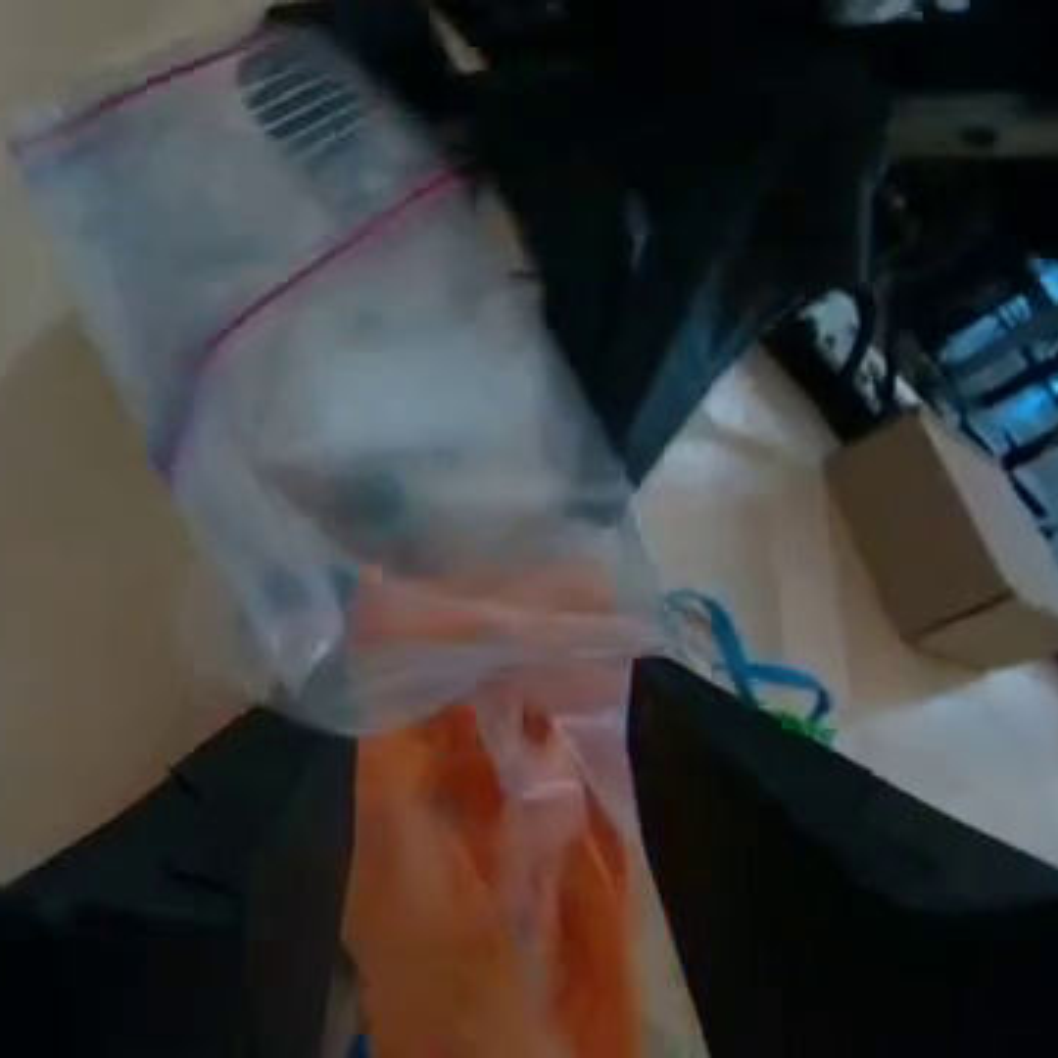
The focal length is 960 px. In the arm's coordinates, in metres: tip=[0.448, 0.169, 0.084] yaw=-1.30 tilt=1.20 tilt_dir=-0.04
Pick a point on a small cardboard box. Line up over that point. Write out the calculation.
Small cardboard box: at (980, 601)
Where the gripper would land: (151, 906)
Gap right in the picture ≈ 0.342 m
Gap up in the picture ≈ 0.200 m
Picture right, in the arm's axes = (cos(yaw), sin(yaw)) = (cos(-1.30), sin(-1.30)) = (0.267, -0.964)
Picture up, in the arm's axes = (-sin(yaw), cos(yaw)) = (0.964, 0.267)
Move = gap right × picture right + gap up × picture up = 0.342 × (0.267, -0.964) + 0.200 × (0.964, 0.267) = (0.284, -0.276) m
New position = tip + move = (0.448, 0.169) + (0.284, -0.276) = (0.732, -0.107) m
Length of the move = √(0.284² + (-0.276)²) = 0.396 m
Lined up to begin with (within 0.02 m)? 0.396 ≥ 0.02, so no
